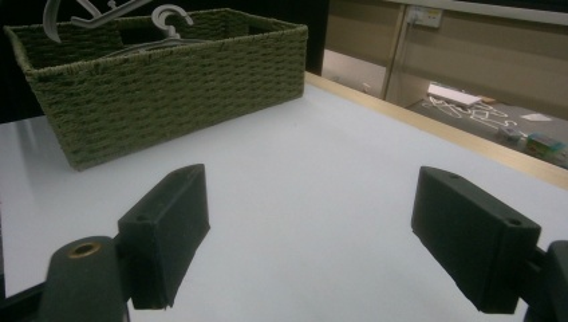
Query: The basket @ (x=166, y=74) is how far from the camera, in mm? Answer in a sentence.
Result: I'd say 364 mm.
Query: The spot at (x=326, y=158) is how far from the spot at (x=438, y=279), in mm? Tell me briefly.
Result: roughly 187 mm
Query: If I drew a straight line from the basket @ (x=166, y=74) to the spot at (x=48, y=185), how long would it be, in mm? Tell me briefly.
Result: Around 184 mm.
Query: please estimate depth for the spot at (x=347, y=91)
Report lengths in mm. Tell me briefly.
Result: About 610 mm from the camera.
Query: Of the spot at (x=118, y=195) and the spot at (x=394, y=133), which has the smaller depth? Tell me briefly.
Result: Closer: the spot at (x=118, y=195)
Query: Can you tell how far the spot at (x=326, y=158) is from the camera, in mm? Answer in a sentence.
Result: The camera is 379 mm from the spot at (x=326, y=158).
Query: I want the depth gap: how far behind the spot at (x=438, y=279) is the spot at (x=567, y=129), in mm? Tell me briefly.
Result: About 1617 mm.
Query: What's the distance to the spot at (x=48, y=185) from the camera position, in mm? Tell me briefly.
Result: 324 mm.
